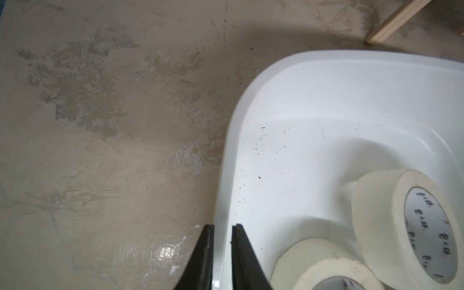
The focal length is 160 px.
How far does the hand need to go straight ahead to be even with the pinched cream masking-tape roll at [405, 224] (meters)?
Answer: roughly 0.034 m
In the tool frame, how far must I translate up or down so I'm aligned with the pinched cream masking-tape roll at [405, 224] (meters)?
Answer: down by 0.038 m
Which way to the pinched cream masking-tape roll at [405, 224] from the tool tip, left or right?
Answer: right
